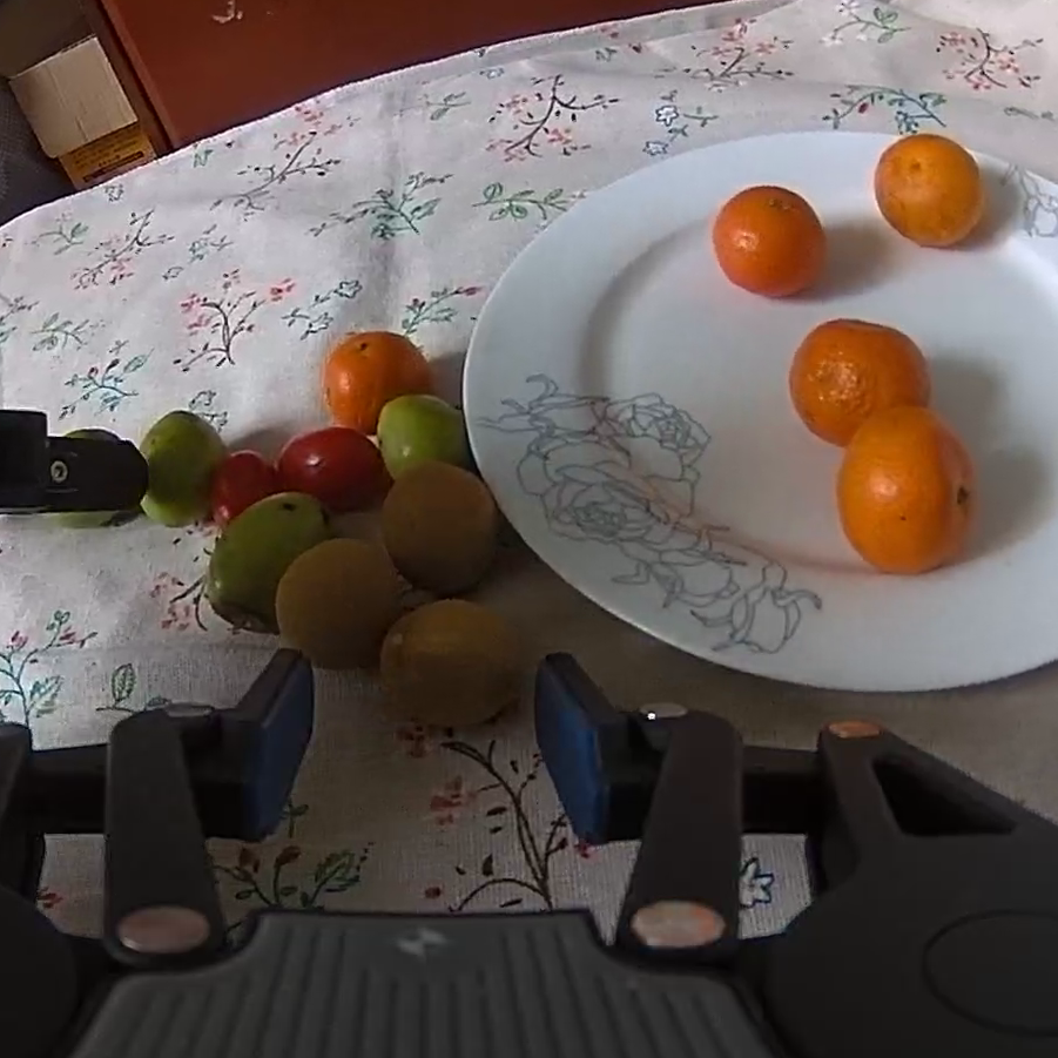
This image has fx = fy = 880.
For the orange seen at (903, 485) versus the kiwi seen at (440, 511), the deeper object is the kiwi.
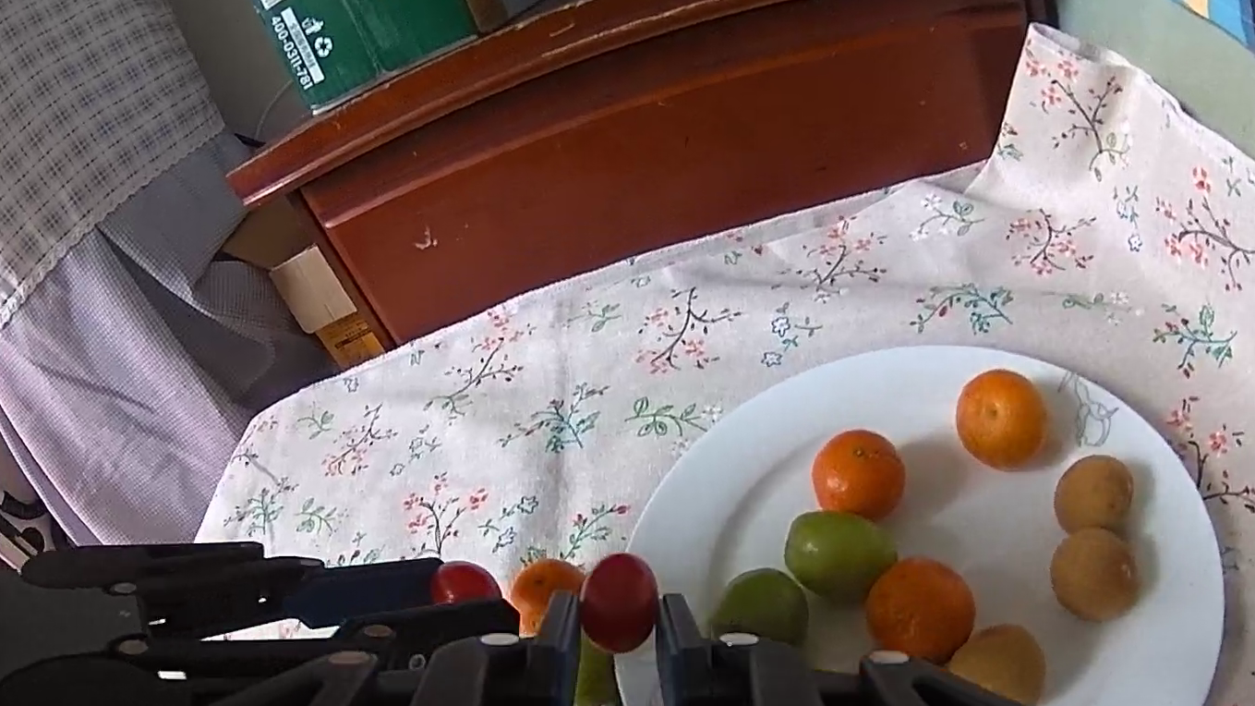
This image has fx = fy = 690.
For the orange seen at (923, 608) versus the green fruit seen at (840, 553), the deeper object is the green fruit.
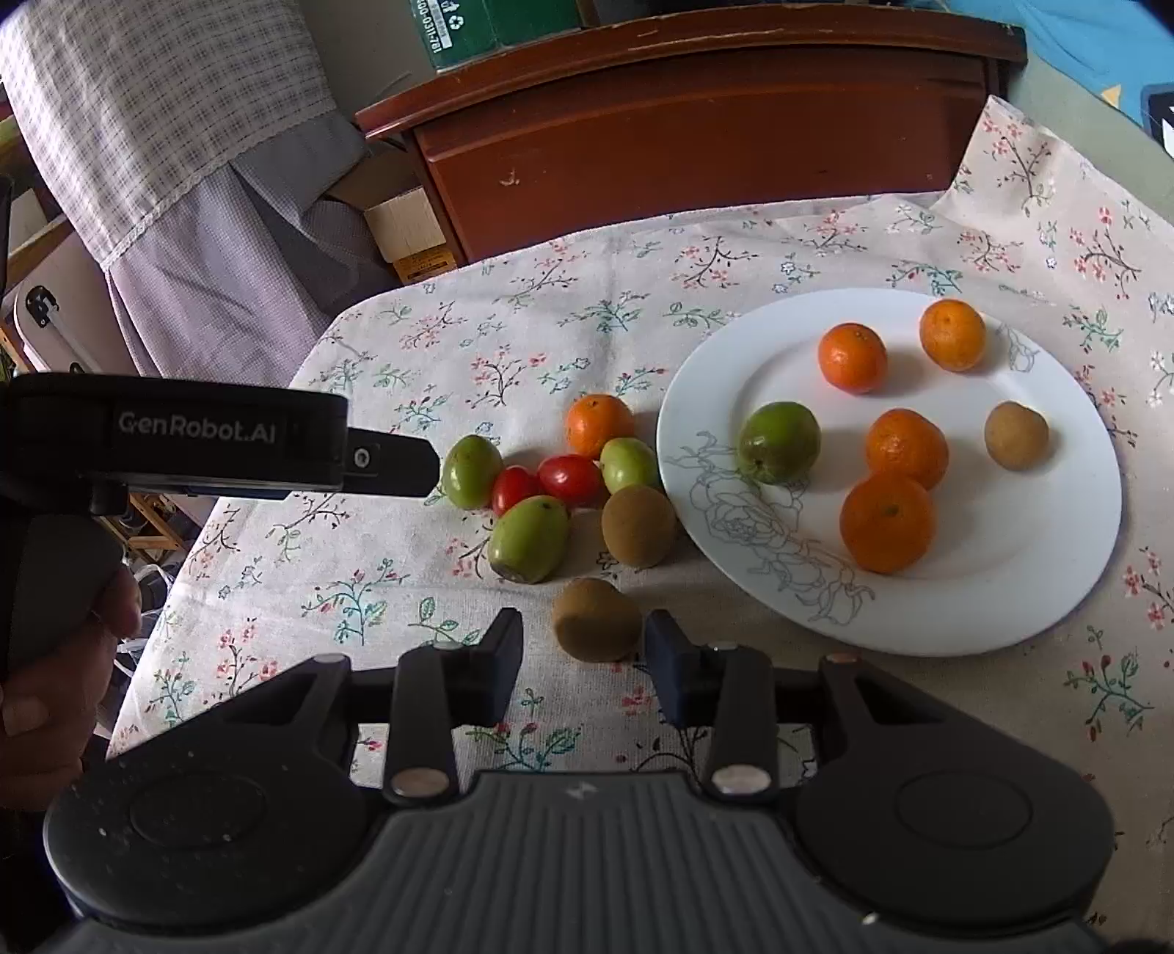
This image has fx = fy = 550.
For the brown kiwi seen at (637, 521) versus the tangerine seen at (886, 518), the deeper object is the brown kiwi.
